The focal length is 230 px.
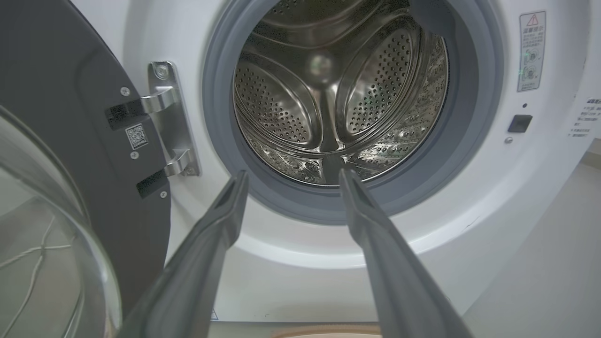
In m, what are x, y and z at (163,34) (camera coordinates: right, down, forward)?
(-0.135, -0.130, 0.228)

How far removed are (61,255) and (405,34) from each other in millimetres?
731

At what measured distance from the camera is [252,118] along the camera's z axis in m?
0.677

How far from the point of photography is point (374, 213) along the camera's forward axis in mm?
79

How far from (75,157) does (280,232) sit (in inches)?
10.86

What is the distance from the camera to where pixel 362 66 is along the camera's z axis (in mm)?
616

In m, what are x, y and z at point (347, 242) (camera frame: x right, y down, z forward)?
(0.082, 0.133, 0.391)

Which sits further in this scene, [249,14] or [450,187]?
[450,187]

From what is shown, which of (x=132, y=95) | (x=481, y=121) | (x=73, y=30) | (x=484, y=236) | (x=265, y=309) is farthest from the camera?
(x=265, y=309)

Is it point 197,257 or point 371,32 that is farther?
point 371,32

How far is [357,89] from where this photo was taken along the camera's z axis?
0.646 metres

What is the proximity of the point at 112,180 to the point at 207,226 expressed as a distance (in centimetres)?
18.2

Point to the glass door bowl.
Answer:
[42,244]

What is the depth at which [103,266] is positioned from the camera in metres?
0.129

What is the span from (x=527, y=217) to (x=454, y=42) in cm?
28.2

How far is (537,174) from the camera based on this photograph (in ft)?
0.952

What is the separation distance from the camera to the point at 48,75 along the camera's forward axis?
0.483ft

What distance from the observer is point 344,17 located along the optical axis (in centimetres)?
54.5
